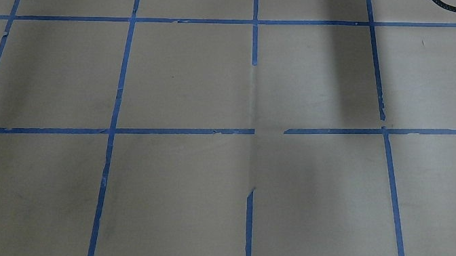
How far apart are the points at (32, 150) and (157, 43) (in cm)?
29.0
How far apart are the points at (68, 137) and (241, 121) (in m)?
0.302
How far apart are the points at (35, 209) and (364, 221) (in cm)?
53.9
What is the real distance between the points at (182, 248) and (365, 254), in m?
0.290
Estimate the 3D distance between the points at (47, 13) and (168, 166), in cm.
41.8
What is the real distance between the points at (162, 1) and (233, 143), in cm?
35.2
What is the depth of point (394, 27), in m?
0.982
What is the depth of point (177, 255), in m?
0.744
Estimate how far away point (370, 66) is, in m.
0.935
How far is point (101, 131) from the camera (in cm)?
83.6
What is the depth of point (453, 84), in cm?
92.2
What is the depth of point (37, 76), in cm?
89.3
